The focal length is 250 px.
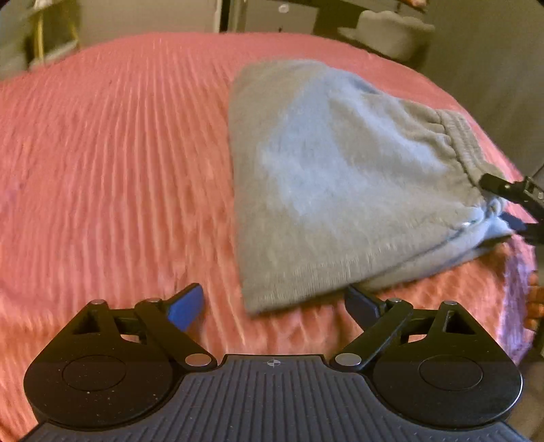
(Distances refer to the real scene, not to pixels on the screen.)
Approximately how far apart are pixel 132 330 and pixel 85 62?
519mm

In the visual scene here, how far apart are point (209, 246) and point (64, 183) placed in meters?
0.160

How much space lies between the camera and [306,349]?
138mm

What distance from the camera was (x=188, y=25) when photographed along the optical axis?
1.262 meters

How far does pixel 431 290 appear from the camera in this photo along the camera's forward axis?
16.2cm

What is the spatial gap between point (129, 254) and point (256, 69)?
0.217 meters

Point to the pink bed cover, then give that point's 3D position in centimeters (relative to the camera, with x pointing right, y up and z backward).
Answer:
(119,169), at (-14.0, 5.0, -19.4)

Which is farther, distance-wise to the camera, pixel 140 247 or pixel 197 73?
pixel 197 73

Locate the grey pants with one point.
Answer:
(326, 177)

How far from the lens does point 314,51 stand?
0.454 meters

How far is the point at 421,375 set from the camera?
1.94 inches

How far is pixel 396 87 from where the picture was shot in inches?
17.51

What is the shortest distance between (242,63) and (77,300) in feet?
1.286

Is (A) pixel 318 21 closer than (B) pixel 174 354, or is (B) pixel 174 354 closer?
(B) pixel 174 354

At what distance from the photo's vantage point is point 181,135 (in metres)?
0.234

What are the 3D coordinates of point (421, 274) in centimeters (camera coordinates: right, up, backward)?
(10.3, -3.5, -15.5)

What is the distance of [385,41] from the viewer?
1.021 m

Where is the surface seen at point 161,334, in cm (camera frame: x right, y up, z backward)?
(-3.7, -3.5, -7.1)

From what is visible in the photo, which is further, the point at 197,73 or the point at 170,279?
the point at 197,73
